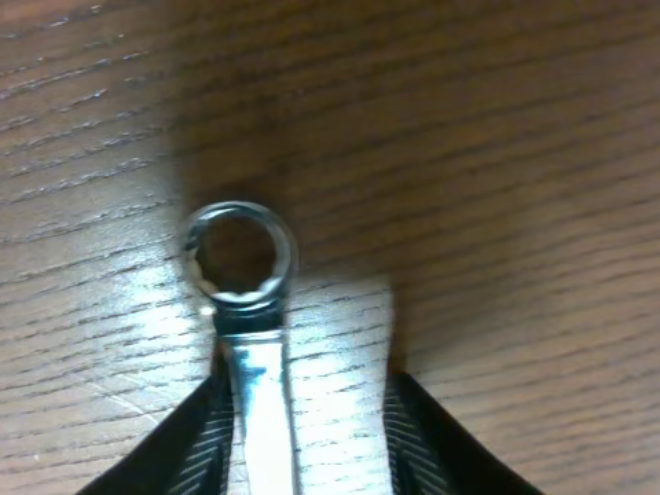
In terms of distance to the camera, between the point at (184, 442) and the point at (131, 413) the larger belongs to the point at (131, 413).
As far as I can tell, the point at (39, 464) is 101 mm from the camera.
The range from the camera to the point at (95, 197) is 76 mm.
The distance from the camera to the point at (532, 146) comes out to 76 mm.
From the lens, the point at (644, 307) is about 91 mm away.
